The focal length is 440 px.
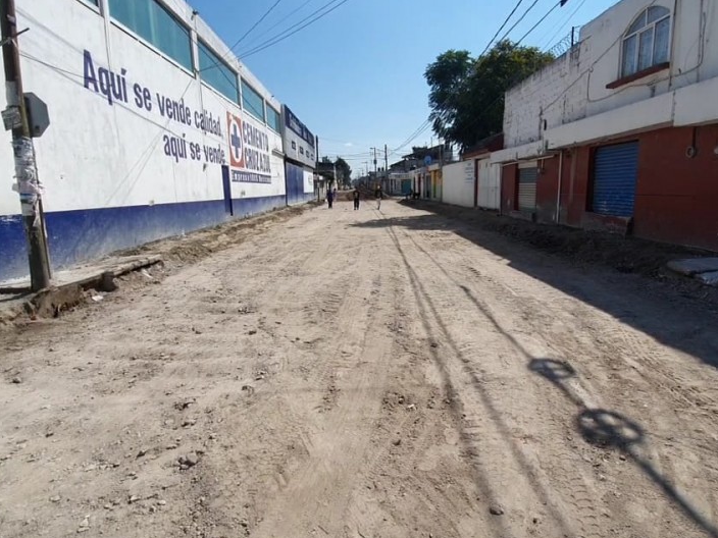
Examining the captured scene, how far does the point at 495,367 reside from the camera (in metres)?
4.09

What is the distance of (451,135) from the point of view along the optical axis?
3650 cm

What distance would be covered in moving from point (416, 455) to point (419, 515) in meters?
0.51

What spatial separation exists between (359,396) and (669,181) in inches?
386

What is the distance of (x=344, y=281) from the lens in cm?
790

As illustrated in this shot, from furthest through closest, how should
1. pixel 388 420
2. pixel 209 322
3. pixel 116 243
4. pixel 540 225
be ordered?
pixel 540 225, pixel 116 243, pixel 209 322, pixel 388 420

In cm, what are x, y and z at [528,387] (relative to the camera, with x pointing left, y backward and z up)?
(-142, -368, -100)

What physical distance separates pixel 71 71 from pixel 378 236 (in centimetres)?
950

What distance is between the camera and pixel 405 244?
1304 centimetres

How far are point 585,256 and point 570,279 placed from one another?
2692mm

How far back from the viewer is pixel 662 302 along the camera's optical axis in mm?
6291

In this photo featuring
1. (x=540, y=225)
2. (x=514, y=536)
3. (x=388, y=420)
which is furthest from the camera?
(x=540, y=225)

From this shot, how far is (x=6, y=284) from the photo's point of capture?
6.46 meters

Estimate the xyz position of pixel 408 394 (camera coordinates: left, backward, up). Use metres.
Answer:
(-0.41, -3.61, -1.04)

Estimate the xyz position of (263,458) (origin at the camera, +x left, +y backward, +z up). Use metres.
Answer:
(0.62, -2.81, -1.23)

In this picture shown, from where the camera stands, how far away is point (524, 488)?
98.5 inches

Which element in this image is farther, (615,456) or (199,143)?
(199,143)

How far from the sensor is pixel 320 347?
4.68 metres

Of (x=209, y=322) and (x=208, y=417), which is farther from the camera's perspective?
(x=209, y=322)

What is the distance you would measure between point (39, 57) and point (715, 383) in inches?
418

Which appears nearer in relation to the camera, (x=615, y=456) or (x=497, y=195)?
(x=615, y=456)

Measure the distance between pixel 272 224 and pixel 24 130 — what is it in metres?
15.0

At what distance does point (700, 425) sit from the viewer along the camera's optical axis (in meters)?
3.12
